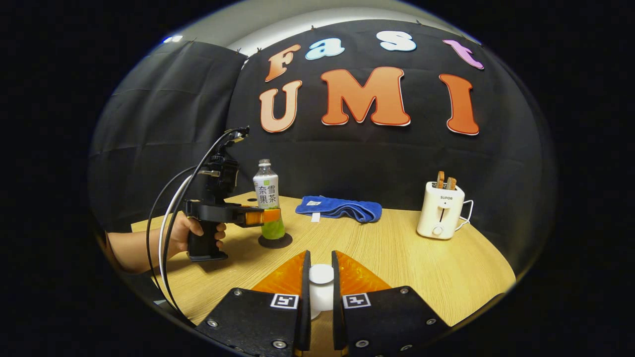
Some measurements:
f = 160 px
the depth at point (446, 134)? around 15.9 inches
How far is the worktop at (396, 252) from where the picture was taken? around 12.4 inches
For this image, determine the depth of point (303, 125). around 26.8 inches
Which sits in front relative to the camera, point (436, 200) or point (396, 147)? point (436, 200)
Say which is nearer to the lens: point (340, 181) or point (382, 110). point (382, 110)
